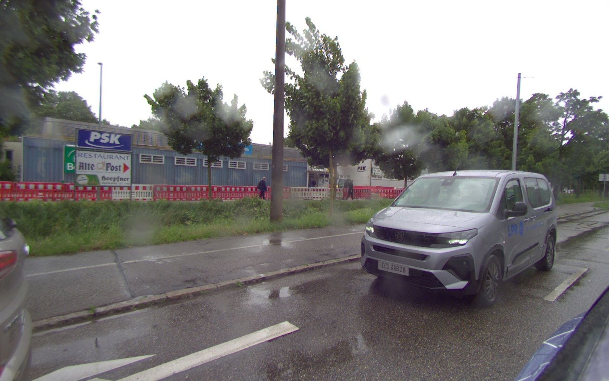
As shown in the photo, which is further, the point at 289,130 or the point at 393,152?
the point at 393,152

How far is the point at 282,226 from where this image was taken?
9864 millimetres

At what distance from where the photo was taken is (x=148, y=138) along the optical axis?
3110cm

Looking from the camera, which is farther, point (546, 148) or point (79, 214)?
point (546, 148)

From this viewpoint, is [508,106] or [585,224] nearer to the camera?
[585,224]

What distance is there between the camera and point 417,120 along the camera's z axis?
56.9 feet

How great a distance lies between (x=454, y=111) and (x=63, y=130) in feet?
127

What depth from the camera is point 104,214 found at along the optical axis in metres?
12.3

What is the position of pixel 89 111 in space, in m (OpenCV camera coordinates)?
(-34.45, -11.76, 51.49)

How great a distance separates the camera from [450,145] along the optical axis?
54.2 ft

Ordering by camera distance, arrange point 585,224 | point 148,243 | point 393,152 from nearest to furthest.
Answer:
point 148,243 < point 585,224 < point 393,152

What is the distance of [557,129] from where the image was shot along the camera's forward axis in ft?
113

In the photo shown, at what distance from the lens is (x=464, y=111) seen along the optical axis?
115 feet

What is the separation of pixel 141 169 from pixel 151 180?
1299 millimetres

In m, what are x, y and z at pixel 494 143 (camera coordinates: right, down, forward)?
(21.72, -4.69, 35.14)

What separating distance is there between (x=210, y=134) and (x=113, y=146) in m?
4.24

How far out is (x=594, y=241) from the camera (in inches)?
375

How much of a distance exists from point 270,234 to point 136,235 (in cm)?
341

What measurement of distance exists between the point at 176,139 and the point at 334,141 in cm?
843

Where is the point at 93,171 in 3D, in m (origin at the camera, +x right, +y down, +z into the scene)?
(-8.94, -0.64, 13.62)

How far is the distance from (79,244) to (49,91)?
3147 mm

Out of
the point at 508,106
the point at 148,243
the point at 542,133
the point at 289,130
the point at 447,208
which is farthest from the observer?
the point at 508,106

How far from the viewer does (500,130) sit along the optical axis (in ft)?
134
